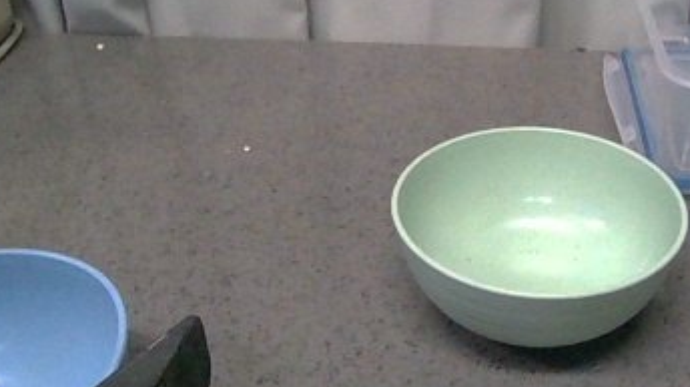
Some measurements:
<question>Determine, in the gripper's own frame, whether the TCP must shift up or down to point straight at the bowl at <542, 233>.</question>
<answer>down</answer>
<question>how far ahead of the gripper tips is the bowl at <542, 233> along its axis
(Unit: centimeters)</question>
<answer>27.2 cm</answer>
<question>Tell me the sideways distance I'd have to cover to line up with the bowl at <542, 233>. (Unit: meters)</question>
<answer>0.037 m right</answer>
